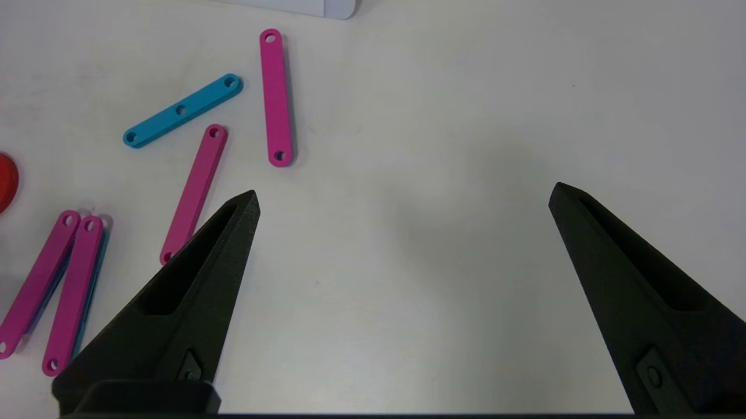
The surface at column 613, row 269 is 0.202 metres above the tabletop.
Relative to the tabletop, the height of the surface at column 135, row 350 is 0.230 metres.
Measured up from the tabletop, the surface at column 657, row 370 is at 0.212 metres.
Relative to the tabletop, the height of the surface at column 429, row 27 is 0.000 metres.
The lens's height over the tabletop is 0.298 metres.
